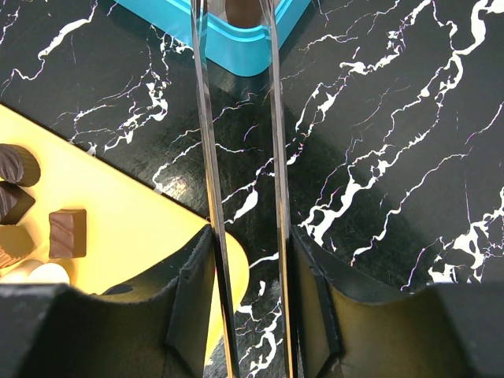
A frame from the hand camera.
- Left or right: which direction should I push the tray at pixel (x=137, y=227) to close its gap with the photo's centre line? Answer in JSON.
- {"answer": "right"}
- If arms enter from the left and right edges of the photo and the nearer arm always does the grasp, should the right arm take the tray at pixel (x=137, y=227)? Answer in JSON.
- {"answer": "no"}
